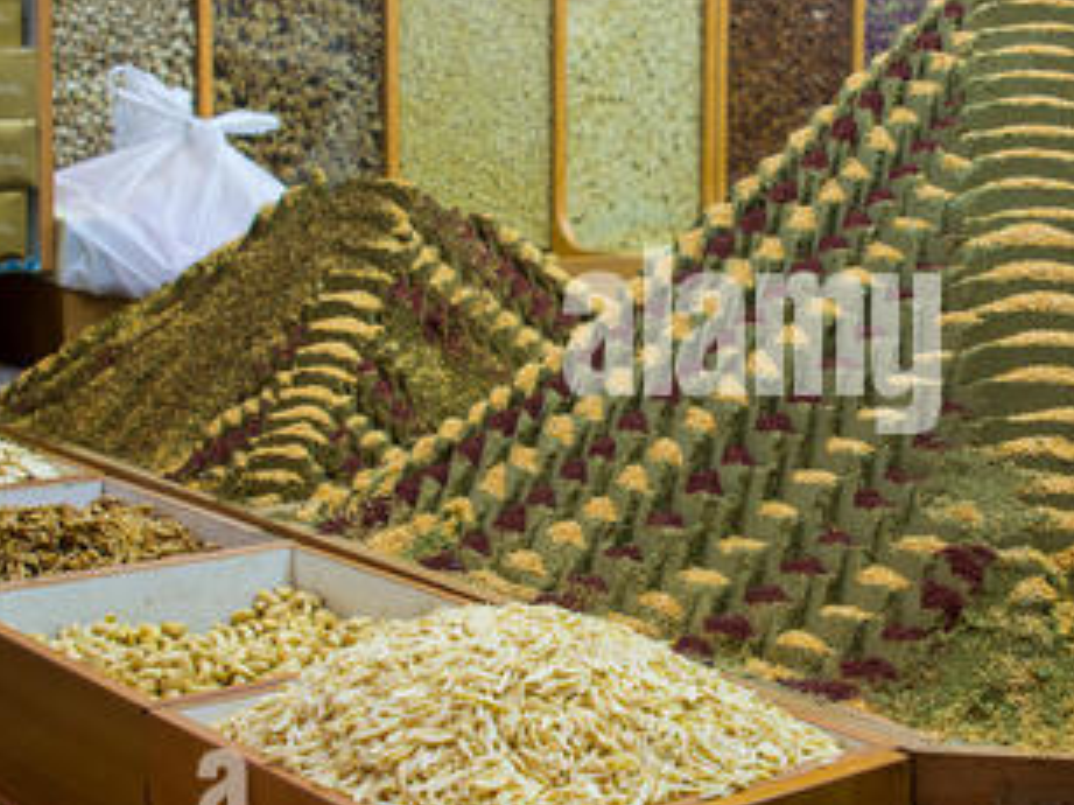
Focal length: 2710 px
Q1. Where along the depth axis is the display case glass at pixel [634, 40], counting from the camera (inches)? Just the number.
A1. 175.2

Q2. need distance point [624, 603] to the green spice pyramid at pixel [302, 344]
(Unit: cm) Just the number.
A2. 67.7

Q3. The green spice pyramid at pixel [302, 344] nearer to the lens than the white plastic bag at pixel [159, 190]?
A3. Yep

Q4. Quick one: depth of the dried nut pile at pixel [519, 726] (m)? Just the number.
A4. 2.023

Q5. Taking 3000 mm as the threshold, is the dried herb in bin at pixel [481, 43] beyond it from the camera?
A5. Yep

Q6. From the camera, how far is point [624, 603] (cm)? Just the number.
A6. 224.8

